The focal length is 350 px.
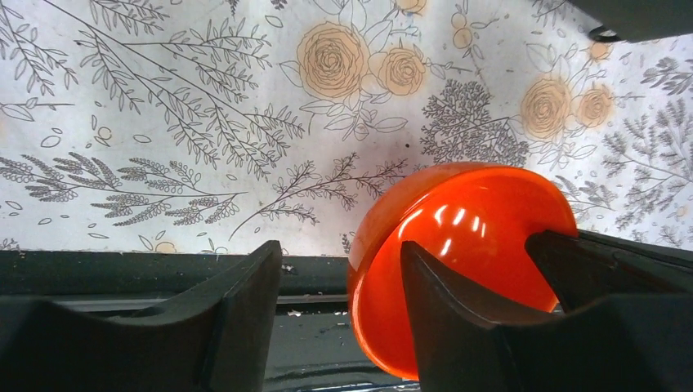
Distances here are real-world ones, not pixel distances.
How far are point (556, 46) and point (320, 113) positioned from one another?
16.0 cm

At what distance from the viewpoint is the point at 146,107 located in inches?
6.82

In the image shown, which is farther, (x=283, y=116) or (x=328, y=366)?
(x=328, y=366)

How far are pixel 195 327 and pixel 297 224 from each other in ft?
0.474

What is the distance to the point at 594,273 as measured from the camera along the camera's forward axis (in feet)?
0.479

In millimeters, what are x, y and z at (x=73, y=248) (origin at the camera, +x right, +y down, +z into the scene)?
(-143, 25, 181)

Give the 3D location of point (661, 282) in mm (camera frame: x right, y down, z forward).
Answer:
(111, 29, 123)

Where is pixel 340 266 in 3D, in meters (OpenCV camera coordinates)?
(-0.005, 0.043, 0.225)

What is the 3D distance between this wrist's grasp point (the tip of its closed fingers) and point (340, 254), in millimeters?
73

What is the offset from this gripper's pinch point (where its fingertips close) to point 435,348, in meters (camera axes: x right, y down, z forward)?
(0.026, 0.021, -0.055)

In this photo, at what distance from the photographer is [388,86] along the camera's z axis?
0.202m

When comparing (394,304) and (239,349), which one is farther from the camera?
(394,304)

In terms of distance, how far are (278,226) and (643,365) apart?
18.5 cm

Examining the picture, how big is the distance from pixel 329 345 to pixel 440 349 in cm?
16.0

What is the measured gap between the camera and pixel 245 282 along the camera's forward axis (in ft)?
0.315

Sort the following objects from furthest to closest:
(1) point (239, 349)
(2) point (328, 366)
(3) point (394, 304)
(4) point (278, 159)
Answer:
(2) point (328, 366) → (4) point (278, 159) → (3) point (394, 304) → (1) point (239, 349)

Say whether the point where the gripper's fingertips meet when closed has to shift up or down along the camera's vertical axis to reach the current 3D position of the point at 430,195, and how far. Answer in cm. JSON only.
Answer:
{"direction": "up", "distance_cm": 2.0}

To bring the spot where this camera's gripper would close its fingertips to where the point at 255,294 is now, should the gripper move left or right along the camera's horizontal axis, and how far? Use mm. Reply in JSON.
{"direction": "left", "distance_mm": 25}

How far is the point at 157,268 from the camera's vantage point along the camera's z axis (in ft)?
0.641

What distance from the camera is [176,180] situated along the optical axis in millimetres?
185

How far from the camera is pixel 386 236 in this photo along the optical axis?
134mm

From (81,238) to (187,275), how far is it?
5.6 cm

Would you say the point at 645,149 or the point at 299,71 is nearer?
the point at 299,71

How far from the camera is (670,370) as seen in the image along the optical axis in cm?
3.1

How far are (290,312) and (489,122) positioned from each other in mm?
175

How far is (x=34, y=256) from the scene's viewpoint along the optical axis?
178 millimetres

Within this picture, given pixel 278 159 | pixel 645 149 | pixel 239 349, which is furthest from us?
pixel 645 149
